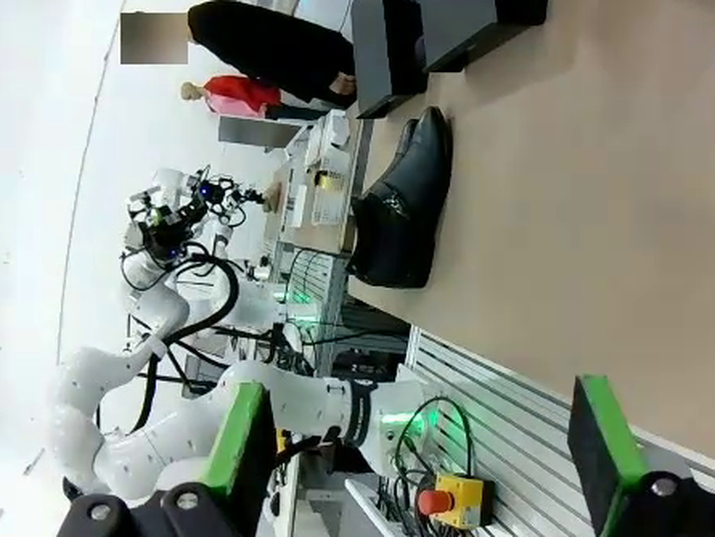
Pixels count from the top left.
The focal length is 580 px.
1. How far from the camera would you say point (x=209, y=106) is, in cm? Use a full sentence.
Point (x=209, y=106) appears at a camera distance of 485.2 cm.
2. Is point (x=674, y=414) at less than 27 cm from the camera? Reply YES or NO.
NO
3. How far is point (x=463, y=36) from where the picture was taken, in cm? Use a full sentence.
The camera sees point (x=463, y=36) at a depth of 66.0 cm.
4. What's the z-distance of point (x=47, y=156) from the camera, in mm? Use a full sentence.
In camera coordinates, point (x=47, y=156) has a depth of 4522 mm.
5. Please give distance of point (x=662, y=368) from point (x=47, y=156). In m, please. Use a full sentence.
The 3D distance between point (x=662, y=368) and point (x=47, y=156) comes to 5.176 m.
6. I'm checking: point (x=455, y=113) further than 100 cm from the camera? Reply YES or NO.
NO
